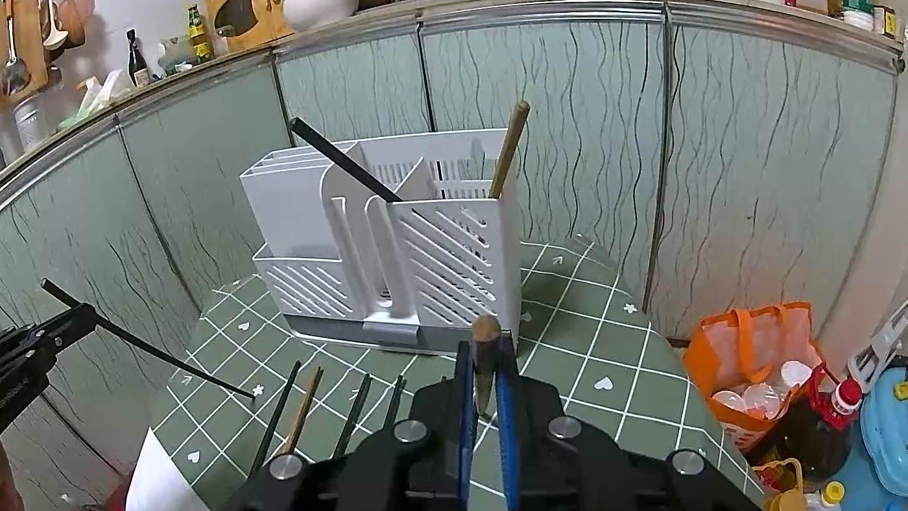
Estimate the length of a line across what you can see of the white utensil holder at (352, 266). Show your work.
Physical size ≈ 18.6 cm
Opposite edges: (376, 138), (391, 345)
Size in pixels = √((391 - 376)² + (345 - 138)²) = 208 px
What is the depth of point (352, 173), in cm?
24.4
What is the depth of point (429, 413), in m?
0.09
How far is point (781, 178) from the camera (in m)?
0.53
